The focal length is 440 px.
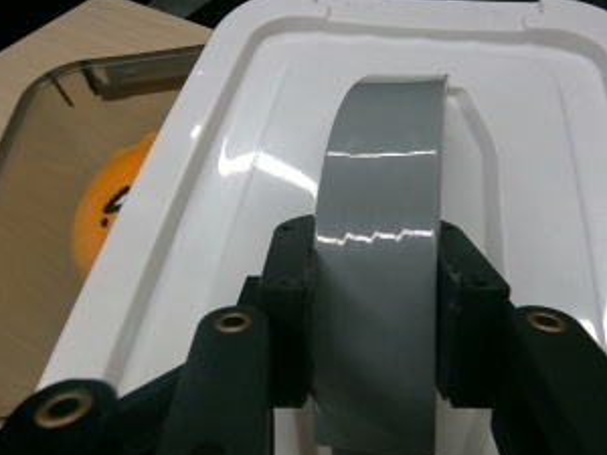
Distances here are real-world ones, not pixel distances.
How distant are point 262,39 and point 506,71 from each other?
101 mm

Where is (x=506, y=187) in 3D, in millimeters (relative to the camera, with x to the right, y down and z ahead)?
(62, -12, 131)

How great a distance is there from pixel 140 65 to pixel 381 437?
0.30 metres

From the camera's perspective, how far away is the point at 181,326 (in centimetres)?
10.7

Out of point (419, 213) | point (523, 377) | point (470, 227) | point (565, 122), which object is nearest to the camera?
point (523, 377)

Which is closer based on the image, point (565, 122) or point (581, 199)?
point (581, 199)

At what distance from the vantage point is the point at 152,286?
11.5 centimetres

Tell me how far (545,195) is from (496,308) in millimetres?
75

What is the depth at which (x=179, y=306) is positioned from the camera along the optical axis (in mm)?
112

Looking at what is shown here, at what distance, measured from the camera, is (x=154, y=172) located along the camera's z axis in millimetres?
142

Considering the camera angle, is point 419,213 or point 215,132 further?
point 215,132

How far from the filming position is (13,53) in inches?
21.67

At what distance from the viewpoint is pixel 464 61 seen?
170mm

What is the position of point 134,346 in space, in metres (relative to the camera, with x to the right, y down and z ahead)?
(-0.039, 0.028, 0.104)

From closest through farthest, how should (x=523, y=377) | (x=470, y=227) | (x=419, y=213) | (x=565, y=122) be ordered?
(x=523, y=377), (x=419, y=213), (x=470, y=227), (x=565, y=122)

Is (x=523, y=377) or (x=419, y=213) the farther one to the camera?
(x=419, y=213)

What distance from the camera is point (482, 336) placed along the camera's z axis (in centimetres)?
7.0

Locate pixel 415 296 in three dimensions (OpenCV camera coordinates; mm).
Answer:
(20, 12, 78)

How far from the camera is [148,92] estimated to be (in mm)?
323

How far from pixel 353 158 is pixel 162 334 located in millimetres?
61

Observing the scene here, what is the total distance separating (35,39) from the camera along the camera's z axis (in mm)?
564

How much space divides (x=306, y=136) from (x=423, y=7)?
8.3 centimetres

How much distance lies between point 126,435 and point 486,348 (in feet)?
0.18
